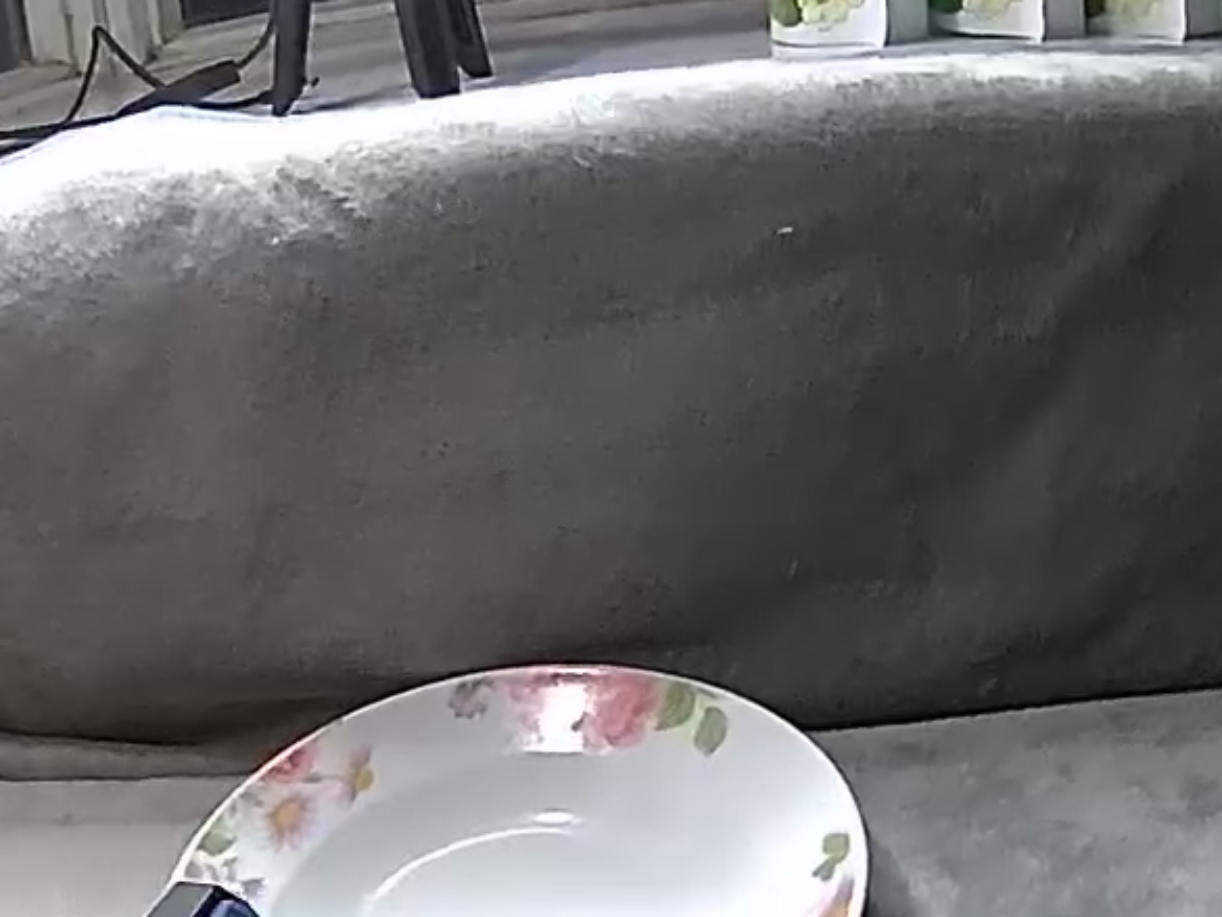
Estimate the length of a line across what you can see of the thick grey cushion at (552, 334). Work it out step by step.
Actual span ~ 16.5 cm
Endpoints: (537, 83), (573, 650)
Span in the image = sqrt((573 - 537)**2 + (650 - 83)**2) = 568 px
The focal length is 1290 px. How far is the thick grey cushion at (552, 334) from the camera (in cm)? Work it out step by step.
Distance from the camera = focal length * actual span / span in the image = 1290 * 16.5 / 568 = 37.5 cm
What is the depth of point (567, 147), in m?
0.326
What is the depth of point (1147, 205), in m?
0.334
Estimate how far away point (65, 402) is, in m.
0.333
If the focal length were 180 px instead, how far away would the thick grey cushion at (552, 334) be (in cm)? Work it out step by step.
Distance from the camera = focal length * actual span / span in the image = 180 * 16.5 / 568 = 5.2 cm
